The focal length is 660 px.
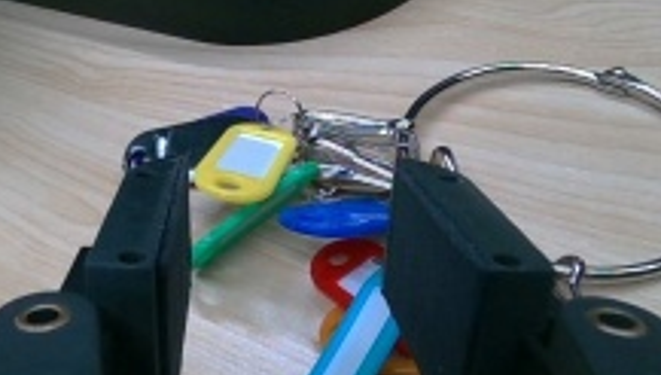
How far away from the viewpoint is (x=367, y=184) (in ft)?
0.63

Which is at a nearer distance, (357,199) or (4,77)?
(357,199)

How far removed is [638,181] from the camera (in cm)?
19.6

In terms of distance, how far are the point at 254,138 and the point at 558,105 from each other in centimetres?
9.9

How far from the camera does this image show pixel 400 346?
0.16 metres

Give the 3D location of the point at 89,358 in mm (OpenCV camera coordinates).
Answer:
(-23, 17, 61)

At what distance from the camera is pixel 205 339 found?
0.17 m

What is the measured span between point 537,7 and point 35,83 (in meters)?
0.20

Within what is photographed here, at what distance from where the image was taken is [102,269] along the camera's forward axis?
0.07 meters

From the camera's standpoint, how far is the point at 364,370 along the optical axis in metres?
0.14

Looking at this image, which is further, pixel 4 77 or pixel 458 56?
pixel 4 77

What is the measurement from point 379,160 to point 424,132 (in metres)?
0.03

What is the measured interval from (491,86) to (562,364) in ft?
0.56

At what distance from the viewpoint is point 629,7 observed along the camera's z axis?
253 millimetres

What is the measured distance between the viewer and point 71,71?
265mm

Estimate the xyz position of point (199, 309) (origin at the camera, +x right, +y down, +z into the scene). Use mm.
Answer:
(-36, 33, 178)

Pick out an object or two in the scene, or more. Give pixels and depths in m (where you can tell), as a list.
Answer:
- ring [656, 129]
- tags [324, 221]: 0.164 m

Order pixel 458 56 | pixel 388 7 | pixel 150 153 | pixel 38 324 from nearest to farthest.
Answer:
pixel 38 324 → pixel 150 153 → pixel 458 56 → pixel 388 7
